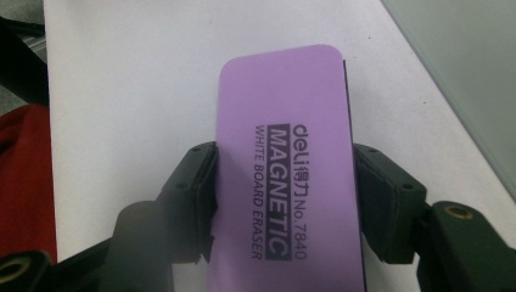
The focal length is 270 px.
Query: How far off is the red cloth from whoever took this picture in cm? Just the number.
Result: 21.6
